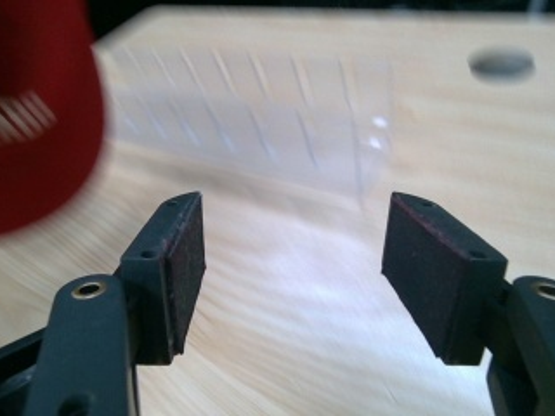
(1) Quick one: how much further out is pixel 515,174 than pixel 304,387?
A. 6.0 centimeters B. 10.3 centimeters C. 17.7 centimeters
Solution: A. 6.0 centimeters
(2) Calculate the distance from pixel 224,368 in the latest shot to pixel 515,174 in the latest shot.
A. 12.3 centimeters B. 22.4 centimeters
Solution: B. 22.4 centimeters
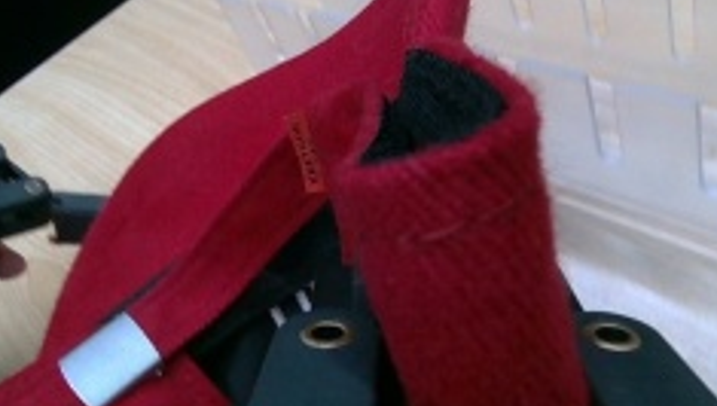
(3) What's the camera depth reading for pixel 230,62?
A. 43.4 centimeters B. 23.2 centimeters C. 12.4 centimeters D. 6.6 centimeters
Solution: A. 43.4 centimeters
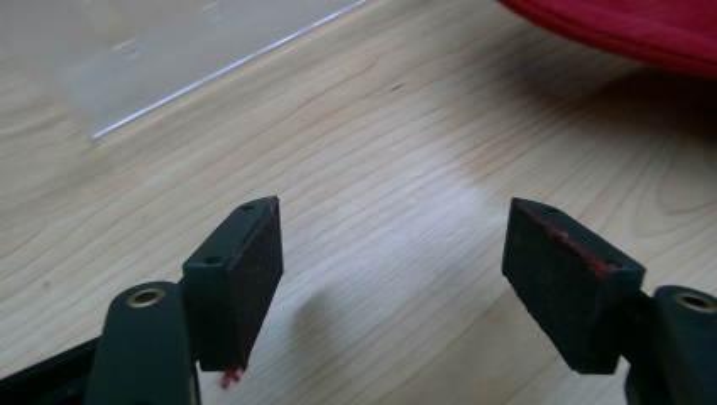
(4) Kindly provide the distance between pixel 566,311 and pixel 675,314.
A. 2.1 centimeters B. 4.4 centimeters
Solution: A. 2.1 centimeters
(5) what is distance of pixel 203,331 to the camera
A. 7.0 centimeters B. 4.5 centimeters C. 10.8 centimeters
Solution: A. 7.0 centimeters
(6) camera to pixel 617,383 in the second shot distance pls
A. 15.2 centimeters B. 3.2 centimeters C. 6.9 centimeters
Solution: C. 6.9 centimeters
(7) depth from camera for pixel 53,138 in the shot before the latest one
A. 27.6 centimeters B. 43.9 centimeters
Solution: B. 43.9 centimeters
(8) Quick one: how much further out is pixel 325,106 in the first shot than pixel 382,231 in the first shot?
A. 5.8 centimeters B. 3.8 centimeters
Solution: A. 5.8 centimeters
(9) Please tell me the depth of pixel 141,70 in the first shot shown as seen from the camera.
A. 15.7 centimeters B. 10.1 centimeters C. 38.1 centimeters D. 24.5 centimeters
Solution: C. 38.1 centimeters
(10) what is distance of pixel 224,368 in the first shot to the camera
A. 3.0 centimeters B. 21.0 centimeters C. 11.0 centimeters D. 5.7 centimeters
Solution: B. 21.0 centimeters
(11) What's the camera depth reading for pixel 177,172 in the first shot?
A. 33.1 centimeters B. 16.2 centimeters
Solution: A. 33.1 centimeters
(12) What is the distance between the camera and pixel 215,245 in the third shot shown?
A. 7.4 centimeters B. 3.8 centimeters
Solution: A. 7.4 centimeters
